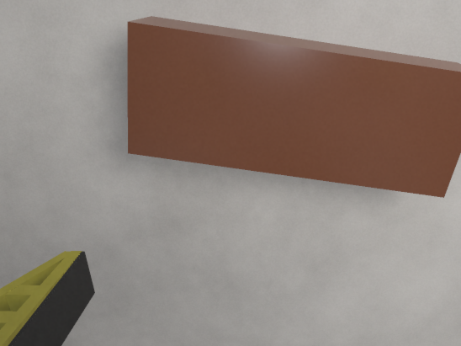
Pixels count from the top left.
Q: What vertical jog, in the gripper frame, puts the fingertips in line with the block at 297,106? In millimetres, please.
A: up: 12 mm
Q: You're looking through the wrist camera. How would you move to aim straight at pixel 357,36?
[1] left: 20 mm, up: 36 mm
[2] right: 20 mm, up: 36 mm
[3] right: 20 mm, down: 36 mm
[4] left: 20 mm, down: 36 mm
A: 2
Q: How far is the block at 297,106 laterally from where the fingertips are? In millimetres, please.
A: left: 6 mm
